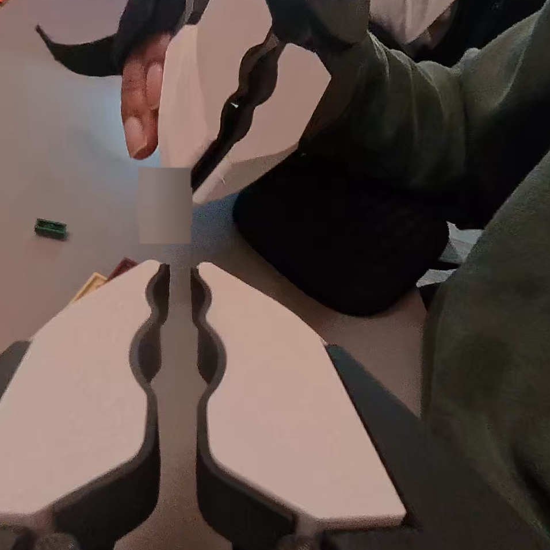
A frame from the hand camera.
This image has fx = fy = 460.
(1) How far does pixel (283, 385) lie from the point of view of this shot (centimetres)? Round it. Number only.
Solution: 9
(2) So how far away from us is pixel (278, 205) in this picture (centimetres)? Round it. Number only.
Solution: 31
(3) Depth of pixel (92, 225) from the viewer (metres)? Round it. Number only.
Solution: 0.25
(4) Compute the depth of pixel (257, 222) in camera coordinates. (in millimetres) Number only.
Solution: 301
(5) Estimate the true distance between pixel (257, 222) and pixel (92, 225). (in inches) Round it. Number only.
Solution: 4
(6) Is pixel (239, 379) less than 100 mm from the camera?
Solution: yes
